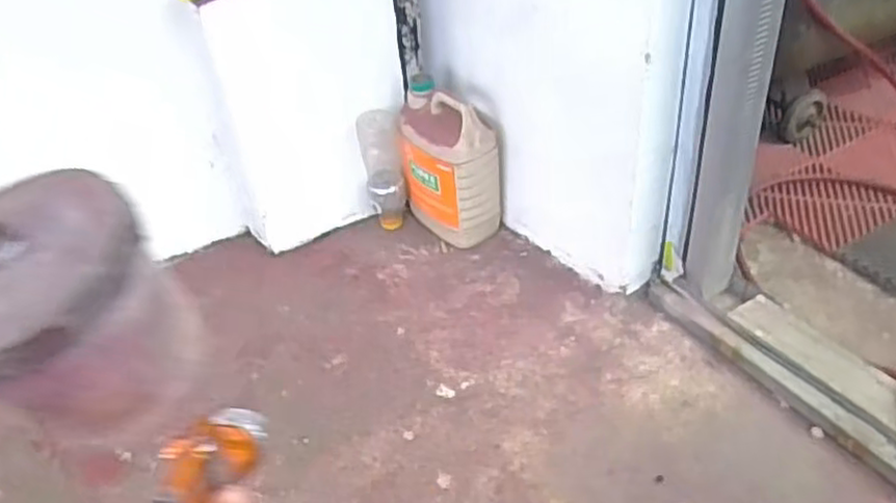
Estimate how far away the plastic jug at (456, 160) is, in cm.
121.7
